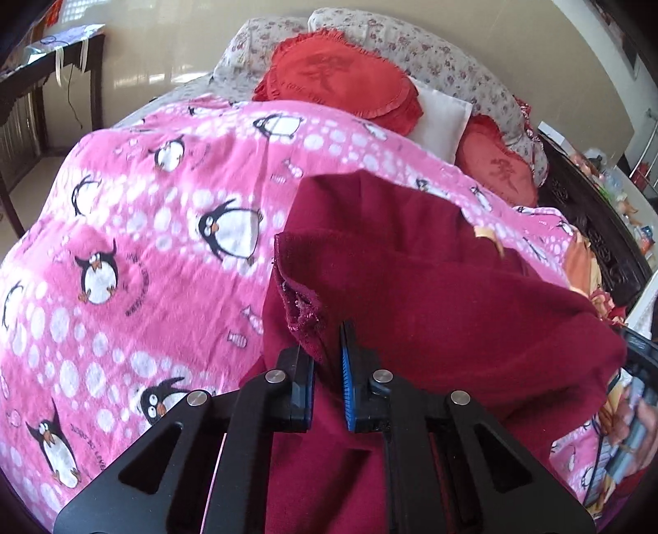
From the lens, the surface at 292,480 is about 11 centimeters away.
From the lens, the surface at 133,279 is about 14 centimeters away.
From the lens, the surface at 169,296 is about 15 centimeters away.
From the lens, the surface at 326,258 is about 13 centimeters away.
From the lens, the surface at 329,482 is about 11 centimeters away.
